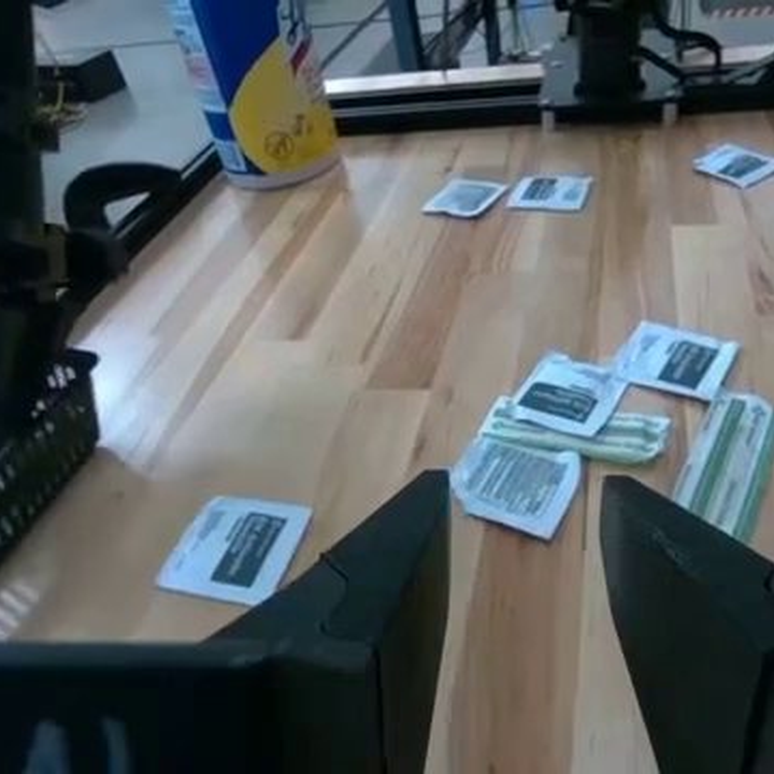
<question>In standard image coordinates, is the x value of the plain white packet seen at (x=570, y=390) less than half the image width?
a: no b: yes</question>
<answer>a: no</answer>
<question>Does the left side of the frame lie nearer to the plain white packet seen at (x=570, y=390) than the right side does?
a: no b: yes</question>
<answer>a: no</answer>
